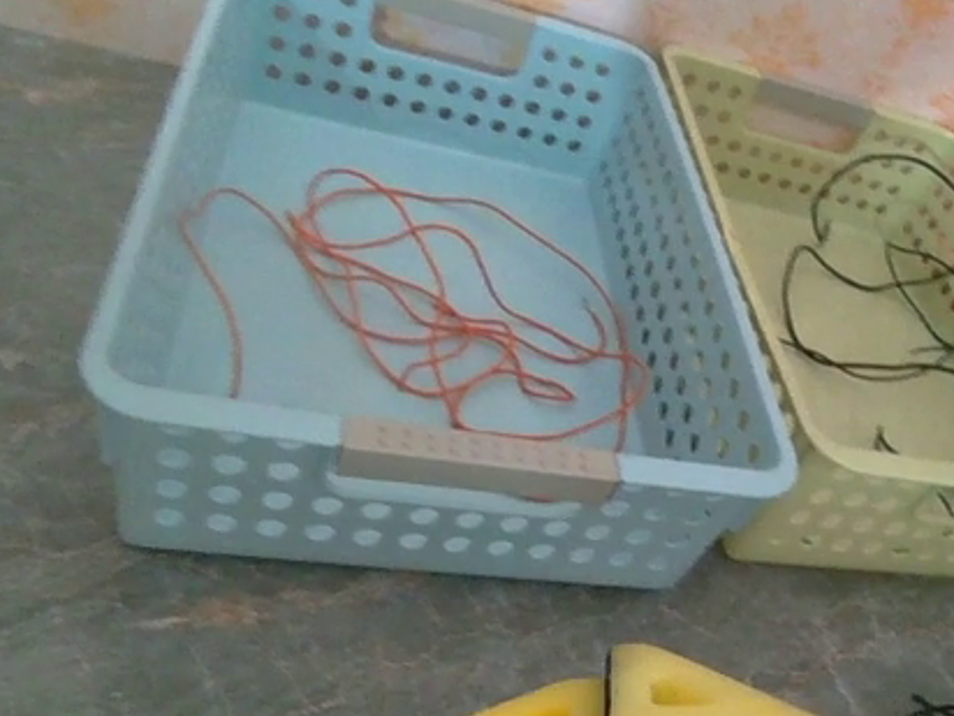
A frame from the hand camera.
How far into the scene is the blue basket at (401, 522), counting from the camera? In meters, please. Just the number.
0.284

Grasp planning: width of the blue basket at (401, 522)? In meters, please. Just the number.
0.214

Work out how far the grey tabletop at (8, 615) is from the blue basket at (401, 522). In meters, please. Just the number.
0.113

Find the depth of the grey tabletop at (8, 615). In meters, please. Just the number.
0.258

